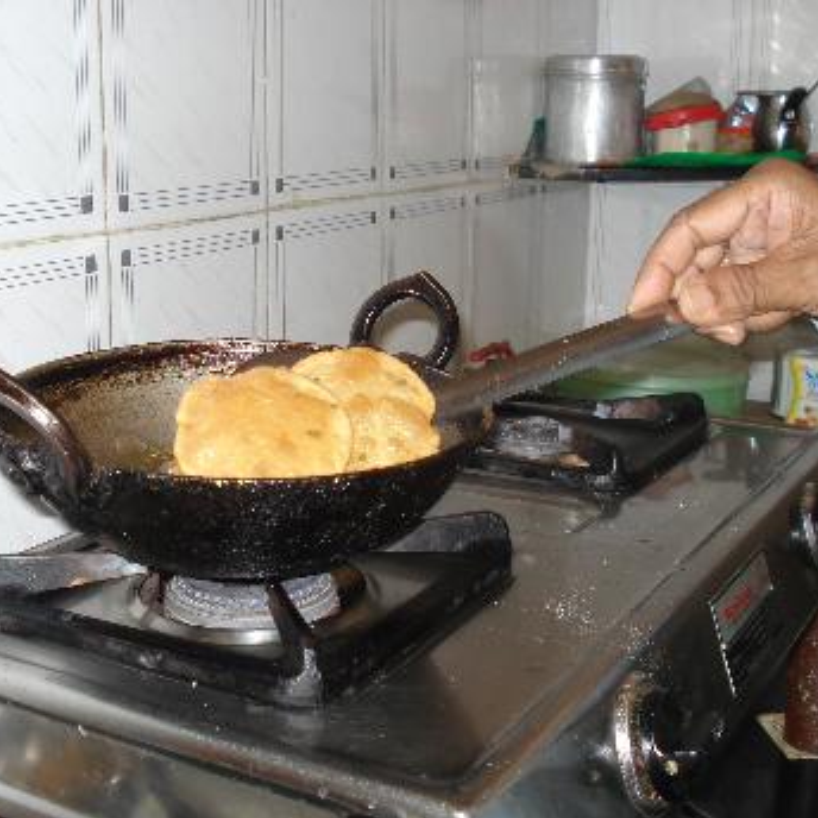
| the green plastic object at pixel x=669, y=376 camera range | 1.99 m. |
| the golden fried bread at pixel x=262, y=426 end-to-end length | 0.10 m. |
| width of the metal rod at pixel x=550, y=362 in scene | 0.02 m. |
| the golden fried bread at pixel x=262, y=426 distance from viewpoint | 1.16 m. |
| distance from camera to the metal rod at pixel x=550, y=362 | 1.25 m. |
